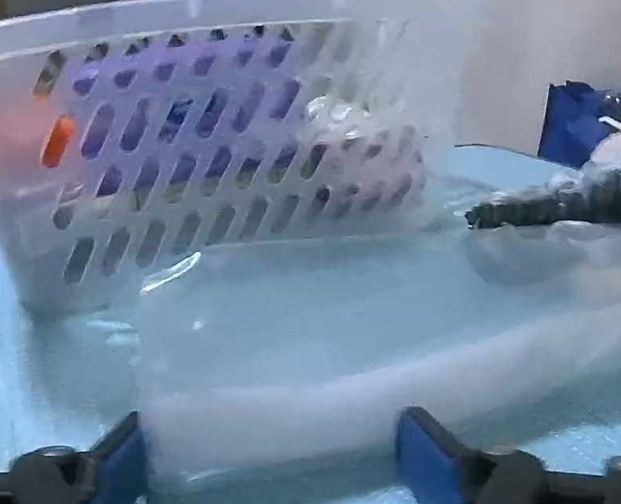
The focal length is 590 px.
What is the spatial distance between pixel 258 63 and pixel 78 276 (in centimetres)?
12.1

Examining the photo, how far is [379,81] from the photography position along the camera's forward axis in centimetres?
27.7

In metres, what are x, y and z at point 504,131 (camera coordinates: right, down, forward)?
(0.374, -0.234, 1.084)

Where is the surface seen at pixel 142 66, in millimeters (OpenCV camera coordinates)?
(-66, -75, 221)

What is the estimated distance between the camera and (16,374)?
20.3 cm

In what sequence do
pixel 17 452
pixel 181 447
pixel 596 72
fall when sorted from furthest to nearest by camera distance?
pixel 596 72, pixel 17 452, pixel 181 447

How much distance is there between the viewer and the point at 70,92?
0.695ft

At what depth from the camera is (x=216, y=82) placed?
24.0 centimetres

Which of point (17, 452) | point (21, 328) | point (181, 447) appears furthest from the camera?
point (21, 328)

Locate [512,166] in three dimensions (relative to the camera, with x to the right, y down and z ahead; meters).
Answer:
(0.171, -0.074, 0.476)

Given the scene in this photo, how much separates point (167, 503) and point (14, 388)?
0.090 metres

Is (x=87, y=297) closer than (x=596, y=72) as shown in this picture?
Yes

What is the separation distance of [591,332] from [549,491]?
0.108 metres

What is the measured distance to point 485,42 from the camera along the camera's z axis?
1.061 meters

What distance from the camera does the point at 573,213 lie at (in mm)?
234

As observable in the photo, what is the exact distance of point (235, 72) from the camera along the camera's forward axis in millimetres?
241

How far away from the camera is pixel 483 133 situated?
1.136 m

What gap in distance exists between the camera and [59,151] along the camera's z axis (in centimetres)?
22.1

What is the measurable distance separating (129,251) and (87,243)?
0.064ft

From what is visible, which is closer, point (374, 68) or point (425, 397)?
point (425, 397)

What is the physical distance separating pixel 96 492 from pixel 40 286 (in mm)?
172

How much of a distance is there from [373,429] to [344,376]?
0.053 ft

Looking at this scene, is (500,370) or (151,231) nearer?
(500,370)
